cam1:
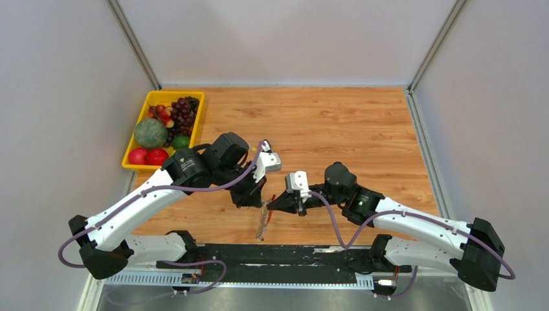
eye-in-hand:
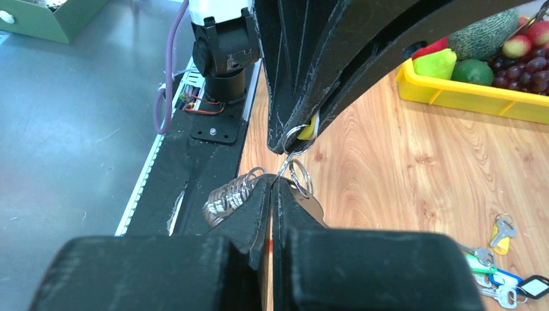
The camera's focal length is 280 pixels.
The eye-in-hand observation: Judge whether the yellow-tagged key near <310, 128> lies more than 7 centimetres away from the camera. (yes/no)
yes
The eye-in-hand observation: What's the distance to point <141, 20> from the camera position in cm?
56
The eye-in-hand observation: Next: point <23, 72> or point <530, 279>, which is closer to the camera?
point <530, 279>
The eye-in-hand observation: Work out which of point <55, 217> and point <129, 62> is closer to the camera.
point <55, 217>
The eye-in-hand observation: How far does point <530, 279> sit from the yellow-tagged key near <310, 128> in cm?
41
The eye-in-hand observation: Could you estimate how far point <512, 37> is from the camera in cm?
48
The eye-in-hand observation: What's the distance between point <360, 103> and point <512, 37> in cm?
29
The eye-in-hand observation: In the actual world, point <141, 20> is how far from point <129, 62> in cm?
13
